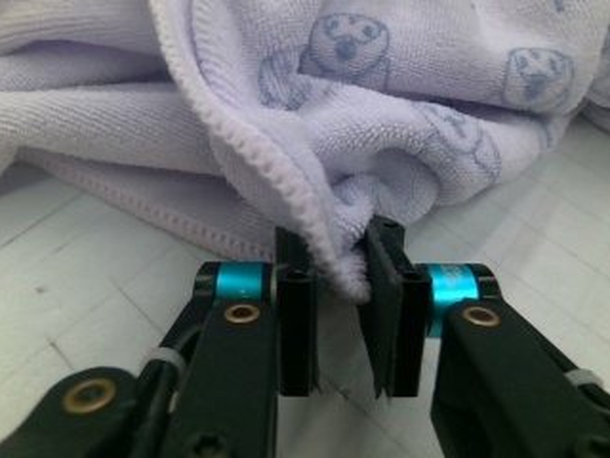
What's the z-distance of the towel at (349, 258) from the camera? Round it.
Estimated at 9 cm.
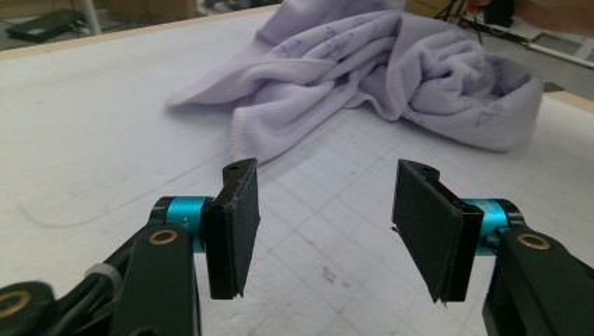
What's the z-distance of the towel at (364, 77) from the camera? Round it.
Estimated at 29 cm.
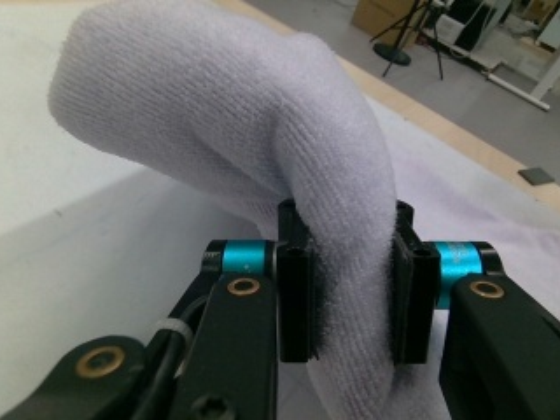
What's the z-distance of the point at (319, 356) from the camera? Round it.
Estimated at 9 cm.
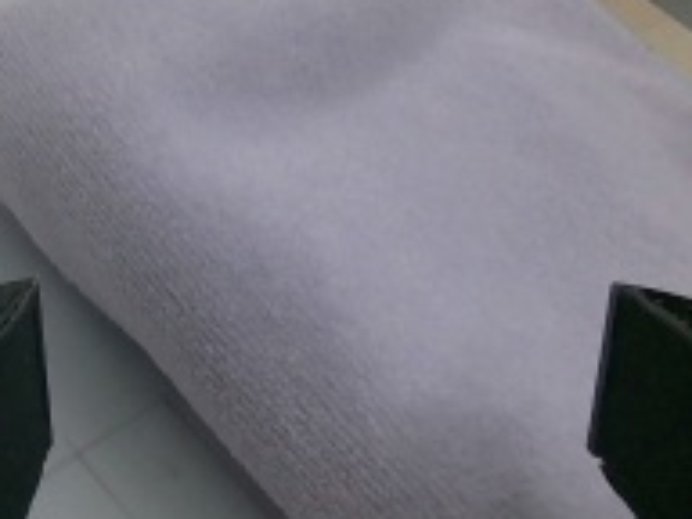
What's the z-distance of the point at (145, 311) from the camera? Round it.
Estimated at 12 cm.
